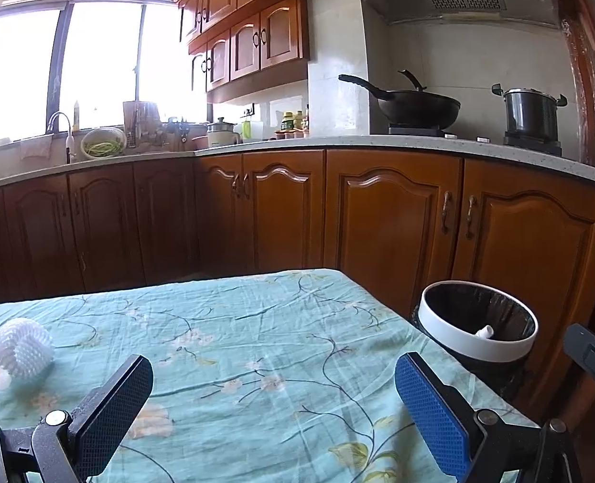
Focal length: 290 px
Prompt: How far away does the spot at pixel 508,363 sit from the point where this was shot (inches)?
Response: It's roughly 11 in from the lens.

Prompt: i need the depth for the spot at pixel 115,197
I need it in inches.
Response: Around 49 in.

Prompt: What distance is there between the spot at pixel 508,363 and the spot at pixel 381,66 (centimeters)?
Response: Roughly 125 cm.

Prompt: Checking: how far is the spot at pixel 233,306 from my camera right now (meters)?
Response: Maybe 0.43 m.

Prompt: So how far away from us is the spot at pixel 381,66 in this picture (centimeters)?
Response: Roughly 111 cm from the viewpoint.

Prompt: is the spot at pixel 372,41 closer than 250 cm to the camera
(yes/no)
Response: Yes.

